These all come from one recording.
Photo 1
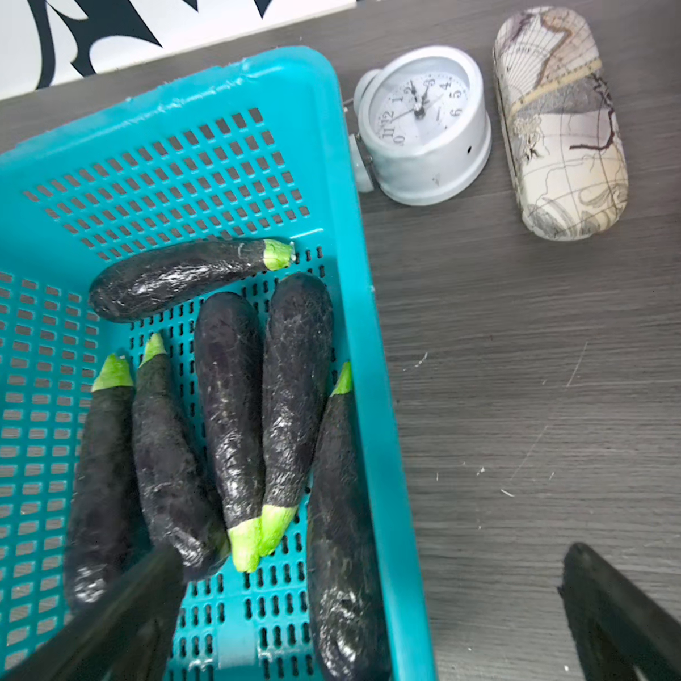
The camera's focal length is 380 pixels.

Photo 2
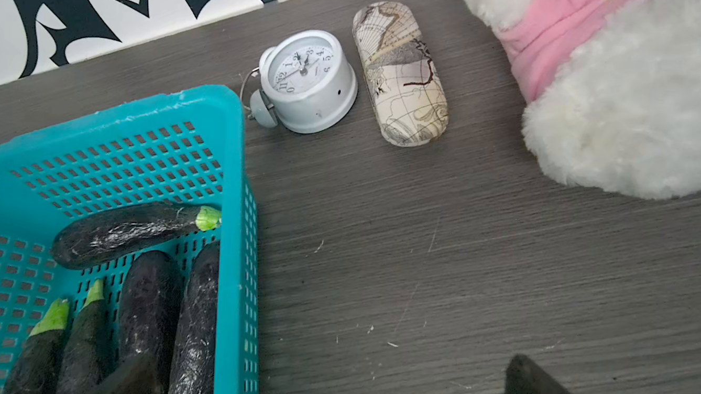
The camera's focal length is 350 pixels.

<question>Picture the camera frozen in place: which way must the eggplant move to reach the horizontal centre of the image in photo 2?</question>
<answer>Right</answer>
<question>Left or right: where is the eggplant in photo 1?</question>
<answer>Left</answer>
